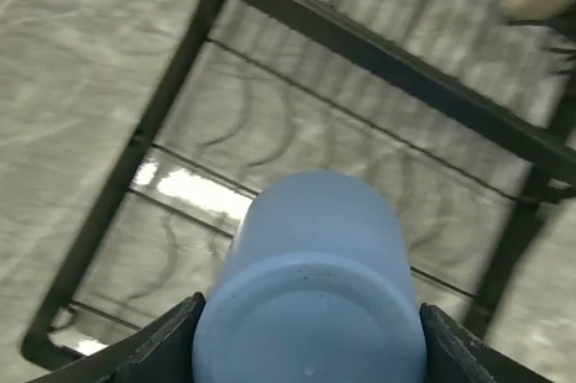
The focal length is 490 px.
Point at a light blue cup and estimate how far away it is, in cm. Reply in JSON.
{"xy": [308, 356], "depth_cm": 12.1}
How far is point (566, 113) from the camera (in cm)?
39.2
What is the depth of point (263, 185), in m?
0.383
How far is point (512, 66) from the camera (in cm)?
42.5
